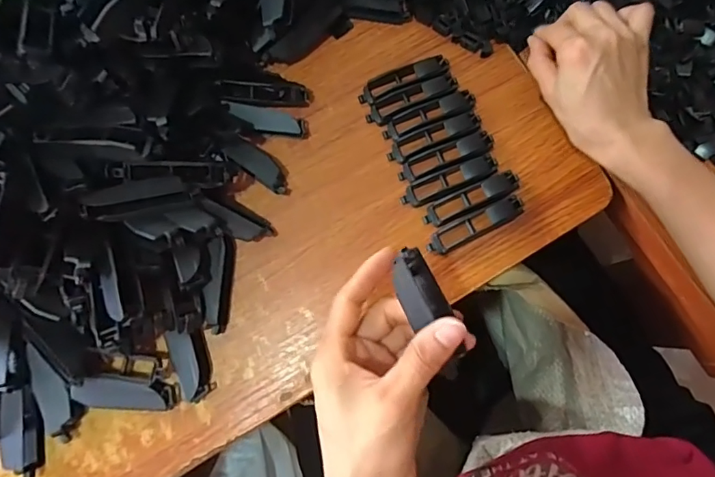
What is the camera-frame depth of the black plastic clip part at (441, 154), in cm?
38.4
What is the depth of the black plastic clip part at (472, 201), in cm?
37.7
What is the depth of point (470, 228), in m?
0.368
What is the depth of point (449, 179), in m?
0.375
